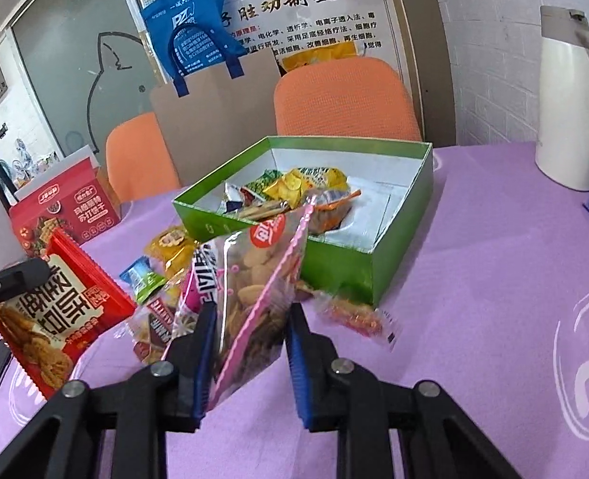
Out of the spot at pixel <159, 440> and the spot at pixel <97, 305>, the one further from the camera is the spot at pixel <97, 305>.
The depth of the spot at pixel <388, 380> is 0.19 metres.
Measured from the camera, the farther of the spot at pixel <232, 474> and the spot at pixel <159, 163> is the spot at pixel <159, 163>.
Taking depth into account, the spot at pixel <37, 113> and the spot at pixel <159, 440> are 1.91 metres apart.
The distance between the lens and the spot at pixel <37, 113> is 1.07 metres.
